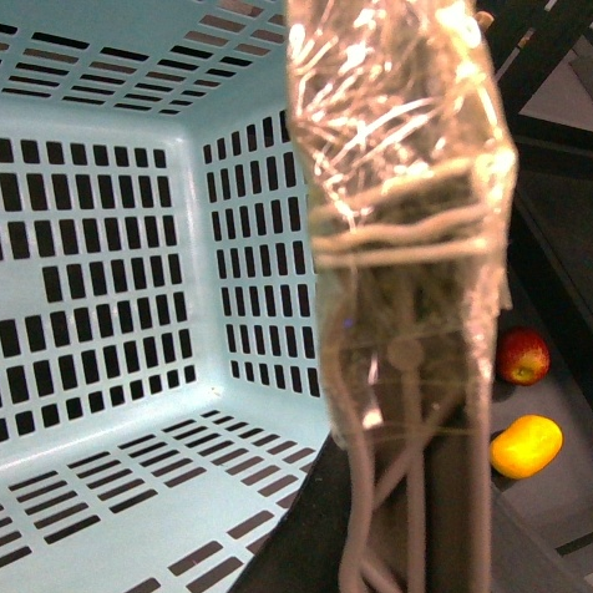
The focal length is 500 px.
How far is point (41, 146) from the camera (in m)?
0.286
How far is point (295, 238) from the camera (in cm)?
30.2
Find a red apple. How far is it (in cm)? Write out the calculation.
Location: (522, 355)
Opposite edges: (523, 327), (523, 385)
Size in pixels = 385 − 327 = 58 px
True size ≈ 8.8 cm
Distance from the camera = focal length × true size / size in pixels = 500 × 8.8 / 58 = 75.9 cm
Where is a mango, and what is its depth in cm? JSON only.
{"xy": [526, 444], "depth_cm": 63.1}
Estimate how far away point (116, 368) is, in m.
0.323
